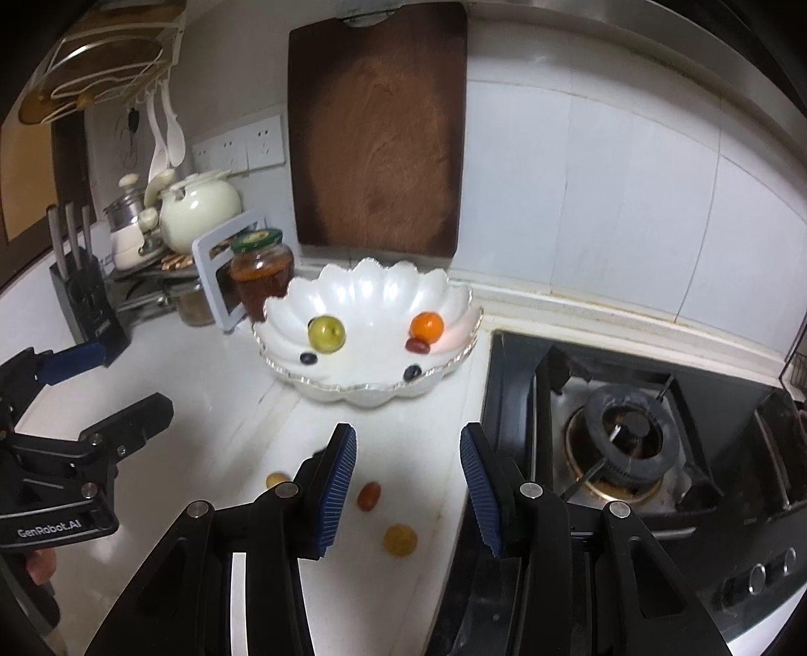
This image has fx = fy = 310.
### Find the true width of the green fruit near (x=326, y=331). Measure in meters. Tell me briefly.
0.048 metres or so.

### What's the 3D distance the black gas stove near (x=637, y=452) to the orange fruit near (x=427, y=326) (meters)? Tell me briefly.
roughly 0.287 metres

### Give me the range from the camera to the white shell-shaped plate near (x=377, y=302). Measure in meters. Answer in a sentence.
I'd estimate 0.483 metres.

### Can you tell me which is farther away, the orange fruit near (x=427, y=326) or the black gas stove near (x=637, y=452)? Tell me briefly.
Farther: the orange fruit

